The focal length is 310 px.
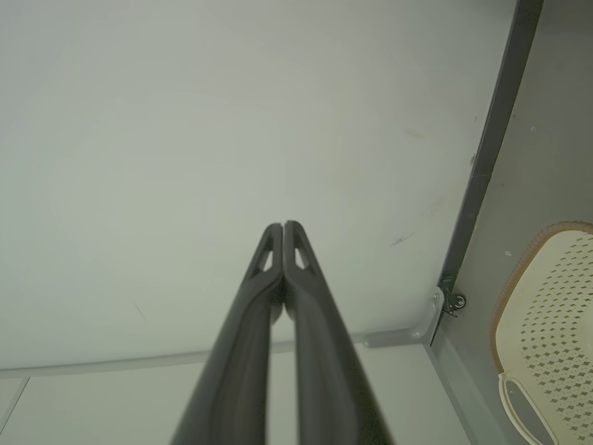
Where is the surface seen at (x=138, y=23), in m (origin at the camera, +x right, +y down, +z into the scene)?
(-0.219, -0.278, 0.400)

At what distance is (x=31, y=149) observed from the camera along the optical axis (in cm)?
47.7

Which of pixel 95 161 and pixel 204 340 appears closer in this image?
pixel 95 161

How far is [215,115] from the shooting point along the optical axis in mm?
492

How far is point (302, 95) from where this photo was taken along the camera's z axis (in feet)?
1.64

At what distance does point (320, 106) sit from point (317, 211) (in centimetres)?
21.0

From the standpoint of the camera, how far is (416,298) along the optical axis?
2.792 feet

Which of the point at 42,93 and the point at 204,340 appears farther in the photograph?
the point at 204,340

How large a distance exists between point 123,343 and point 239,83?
2.423 ft

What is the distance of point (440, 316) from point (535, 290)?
0.44 meters

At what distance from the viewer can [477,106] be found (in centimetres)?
56.6

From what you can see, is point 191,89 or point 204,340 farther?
point 204,340

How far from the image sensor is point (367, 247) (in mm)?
719

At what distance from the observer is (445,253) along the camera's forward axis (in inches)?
30.21

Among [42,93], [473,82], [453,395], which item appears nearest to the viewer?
[42,93]

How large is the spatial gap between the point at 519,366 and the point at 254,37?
62.5cm

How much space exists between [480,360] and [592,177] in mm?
496

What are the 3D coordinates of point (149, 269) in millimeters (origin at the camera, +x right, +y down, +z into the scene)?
(-329, 105, 660)

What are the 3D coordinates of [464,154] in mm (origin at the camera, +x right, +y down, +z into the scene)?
(322, -132, 618)

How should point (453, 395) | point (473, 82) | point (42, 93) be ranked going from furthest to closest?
point (453, 395)
point (473, 82)
point (42, 93)

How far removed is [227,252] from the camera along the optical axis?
0.67 meters

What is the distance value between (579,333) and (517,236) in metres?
0.19

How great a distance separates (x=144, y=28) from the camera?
15.97 inches
